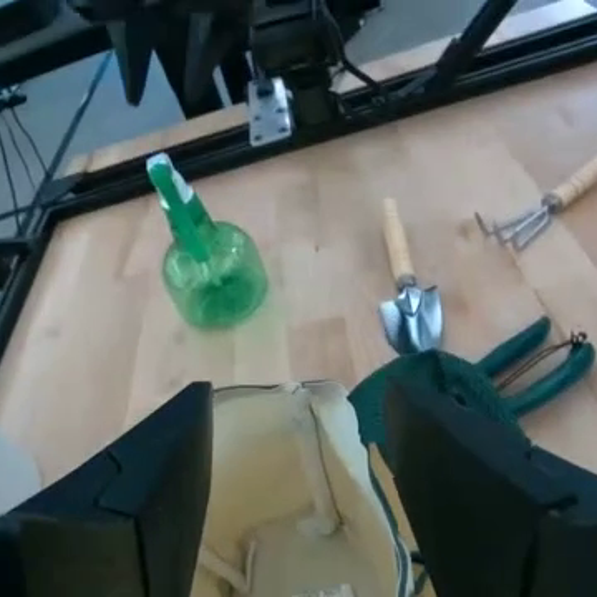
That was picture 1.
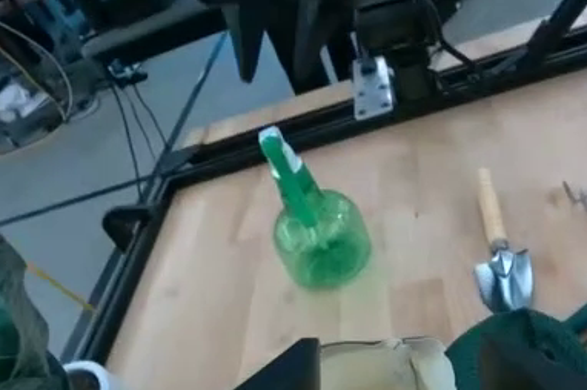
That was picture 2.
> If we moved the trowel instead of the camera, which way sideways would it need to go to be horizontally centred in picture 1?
Left
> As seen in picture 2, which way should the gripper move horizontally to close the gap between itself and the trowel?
Right
